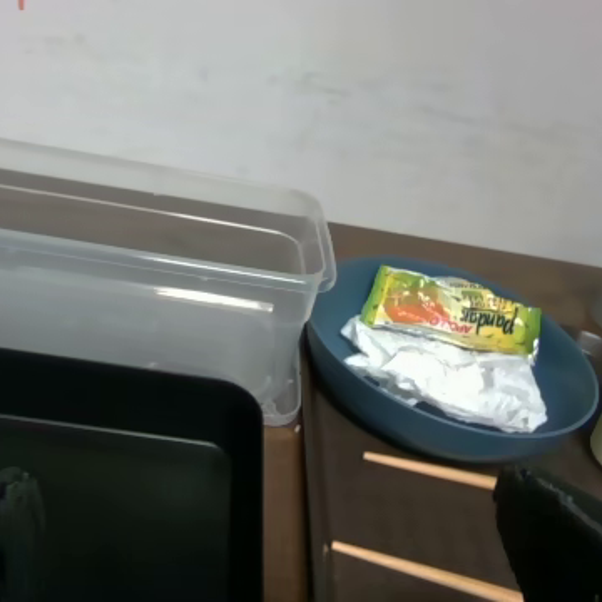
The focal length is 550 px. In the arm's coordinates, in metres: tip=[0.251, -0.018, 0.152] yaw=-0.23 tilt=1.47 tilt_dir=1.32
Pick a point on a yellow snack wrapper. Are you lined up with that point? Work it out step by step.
Yellow snack wrapper: pixel (440, 308)
Spot straight below the gripper: below the picture
Offset right in the picture ≈ 0.172 m
Offset up in the picture ≈ 0.308 m
Picture right, in the arm's axes = (cos(yaw), sin(yaw)) = (cos(-0.23), sin(-0.23)) = (0.974, -0.228)
Picture up, in the arm's axes = (-sin(yaw), cos(yaw)) = (0.228, 0.974)
Move = offset right · picture right + offset up · picture up = 0.172 · (0.974, -0.228) + 0.308 · (0.228, 0.974) = (0.238, 0.261) m
New position = tip + move = (0.251, -0.018) + (0.238, 0.261) = (0.489, 0.243) m
Distance to move = √(0.238² + 0.261²) = 0.353 m
Lined up (within 0.02 m)? 0.353 ≥ 0.02, so no
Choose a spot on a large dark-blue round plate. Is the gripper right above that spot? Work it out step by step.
Large dark-blue round plate: pixel (418, 427)
Spot straight below the gripper: below the picture
Offset right in the picture ≈ 0.117 m
Offset up in the picture ≈ 0.163 m
Picture right, in the arm's axes = (cos(yaw), sin(yaw)) = (cos(-0.23), sin(-0.23)) = (0.974, -0.228)
Picture up, in the arm's axes = (-sin(yaw), cos(yaw)) = (0.228, 0.974)
Move = offset right · picture right + offset up · picture up = 0.117 · (0.974, -0.228) + 0.163 · (0.228, 0.974) = (0.151, 0.132) m
New position = tip + move = (0.251, -0.018) + (0.151, 0.132) = (0.402, 0.114) m
Distance to move = √(0.151² + 0.132²) = 0.201 m
Lined up (within 0.02 m)? 0.201 ≥ 0.02, so no
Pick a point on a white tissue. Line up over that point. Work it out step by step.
White tissue: pixel (479, 383)
Spot straight below the gripper: below the picture
Offset right in the picture ≈ 0.179 m
Offset up in the picture ≈ 0.224 m
Picture right, in the arm's axes = (cos(yaw), sin(yaw)) = (cos(-0.23), sin(-0.23)) = (0.974, -0.228)
Picture up, in the arm's axes = (-sin(yaw), cos(yaw)) = (0.228, 0.974)
Move = offset right · picture right + offset up · picture up = 0.179 · (0.974, -0.228) + 0.224 · (0.228, 0.974) = (0.225, 0.177) m
New position = tip + move = (0.251, -0.018) + (0.225, 0.177) = (0.476, 0.159) m
Distance to move = √(0.225² + 0.177²) = 0.286 m
Already lined up (within 0.02 m)? 0.286 ≥ 0.02, so no
